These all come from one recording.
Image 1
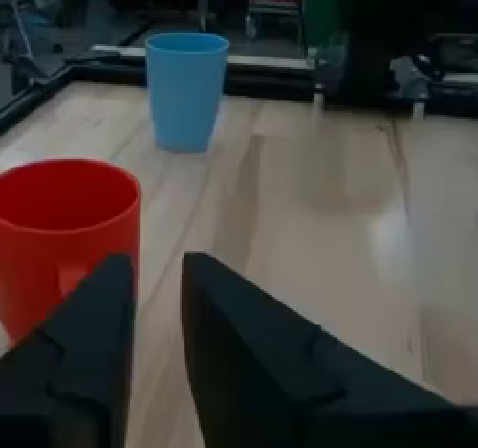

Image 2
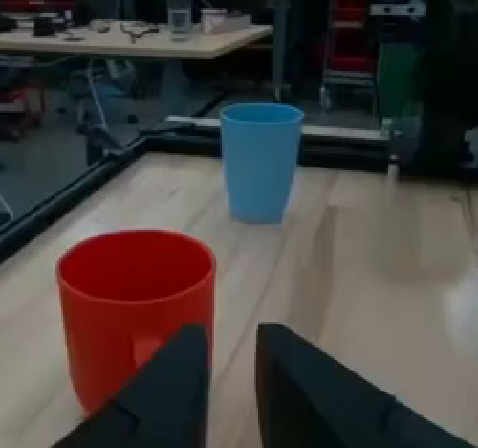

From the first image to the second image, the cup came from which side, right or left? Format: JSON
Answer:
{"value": "left"}
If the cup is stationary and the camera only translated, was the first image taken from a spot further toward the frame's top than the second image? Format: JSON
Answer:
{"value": "no"}
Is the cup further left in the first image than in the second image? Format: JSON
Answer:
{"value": "yes"}
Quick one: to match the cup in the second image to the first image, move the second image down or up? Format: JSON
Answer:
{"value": "up"}
